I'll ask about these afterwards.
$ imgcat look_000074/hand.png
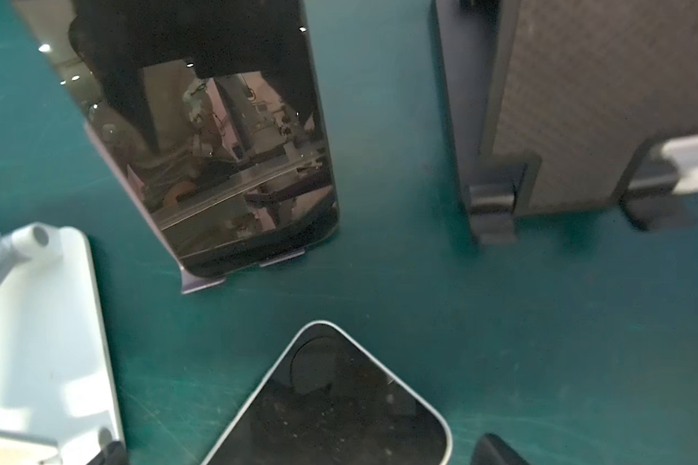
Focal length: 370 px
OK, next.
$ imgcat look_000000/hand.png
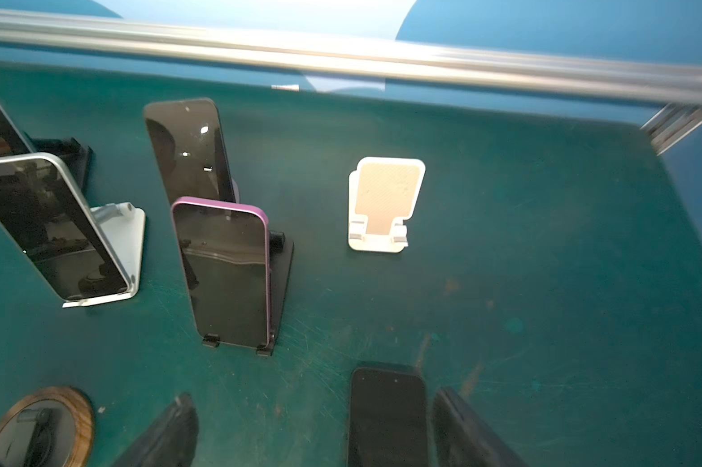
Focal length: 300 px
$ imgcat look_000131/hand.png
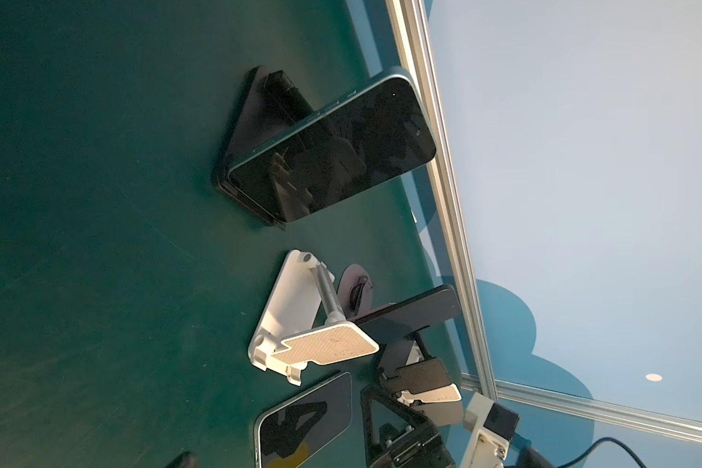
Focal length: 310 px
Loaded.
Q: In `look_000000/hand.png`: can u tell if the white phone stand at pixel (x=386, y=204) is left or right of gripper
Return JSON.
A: {"answer": "right"}
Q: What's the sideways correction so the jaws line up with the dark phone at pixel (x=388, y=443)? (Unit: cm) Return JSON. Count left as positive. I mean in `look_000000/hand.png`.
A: {"left_cm": -7.2}
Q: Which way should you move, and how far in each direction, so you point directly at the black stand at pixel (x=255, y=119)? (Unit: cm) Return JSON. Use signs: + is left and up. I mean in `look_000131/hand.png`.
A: {"left_cm": 8.3, "up_cm": 8.4}
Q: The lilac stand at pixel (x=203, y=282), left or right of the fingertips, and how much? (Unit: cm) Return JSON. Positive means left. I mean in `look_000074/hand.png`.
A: {"left_cm": 4.0}
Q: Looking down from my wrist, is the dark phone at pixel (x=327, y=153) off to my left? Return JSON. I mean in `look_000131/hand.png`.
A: {"answer": true}
